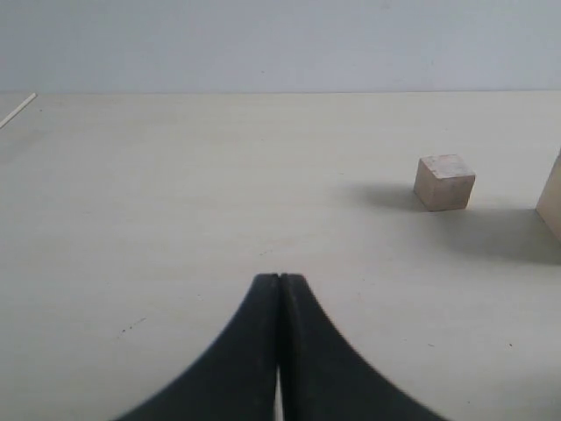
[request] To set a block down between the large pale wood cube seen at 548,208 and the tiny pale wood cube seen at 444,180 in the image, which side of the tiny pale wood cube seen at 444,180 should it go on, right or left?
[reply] right
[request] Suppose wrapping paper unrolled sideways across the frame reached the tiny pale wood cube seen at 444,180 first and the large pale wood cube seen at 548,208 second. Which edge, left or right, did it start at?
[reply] left
